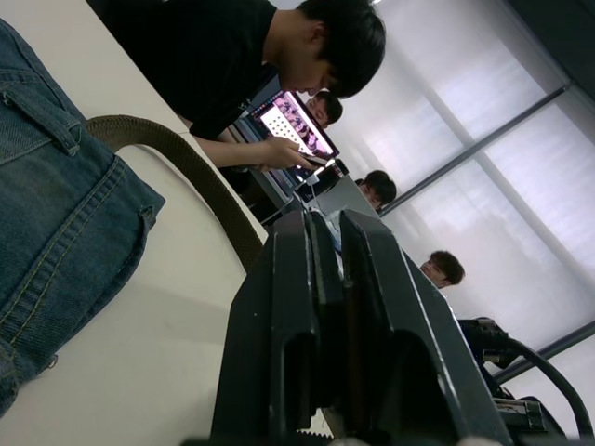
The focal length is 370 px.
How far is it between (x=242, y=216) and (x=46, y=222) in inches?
7.98

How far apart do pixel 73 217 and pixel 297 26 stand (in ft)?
2.594

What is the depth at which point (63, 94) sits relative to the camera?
25.3 centimetres

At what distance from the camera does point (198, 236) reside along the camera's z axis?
320mm

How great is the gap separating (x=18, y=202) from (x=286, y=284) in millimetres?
171

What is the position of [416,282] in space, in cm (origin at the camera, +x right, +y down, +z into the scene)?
(2.2, 1.1, 6.7)

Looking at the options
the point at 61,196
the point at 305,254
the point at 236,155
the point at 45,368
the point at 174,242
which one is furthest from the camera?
the point at 236,155

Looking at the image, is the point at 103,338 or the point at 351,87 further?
the point at 351,87

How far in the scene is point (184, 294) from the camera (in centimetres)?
25.3

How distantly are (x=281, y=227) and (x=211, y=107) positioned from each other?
850mm

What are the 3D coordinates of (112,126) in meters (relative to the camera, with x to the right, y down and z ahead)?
(-0.142, -0.073, 0.279)

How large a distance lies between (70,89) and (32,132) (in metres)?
0.088

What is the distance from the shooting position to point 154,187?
1.000ft

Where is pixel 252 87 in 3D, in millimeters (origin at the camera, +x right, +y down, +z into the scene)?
(-108, -323, 878)

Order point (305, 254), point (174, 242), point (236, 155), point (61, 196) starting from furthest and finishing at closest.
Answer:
point (236, 155) > point (174, 242) > point (61, 196) > point (305, 254)

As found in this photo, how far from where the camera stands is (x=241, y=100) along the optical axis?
2.906ft

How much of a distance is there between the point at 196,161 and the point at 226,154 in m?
0.513

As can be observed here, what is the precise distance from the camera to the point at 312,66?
855 mm

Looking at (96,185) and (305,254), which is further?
(96,185)

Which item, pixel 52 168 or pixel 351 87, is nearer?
pixel 52 168

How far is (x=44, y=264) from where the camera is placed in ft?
0.535

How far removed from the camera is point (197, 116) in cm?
85.4

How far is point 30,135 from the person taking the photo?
0.672 ft
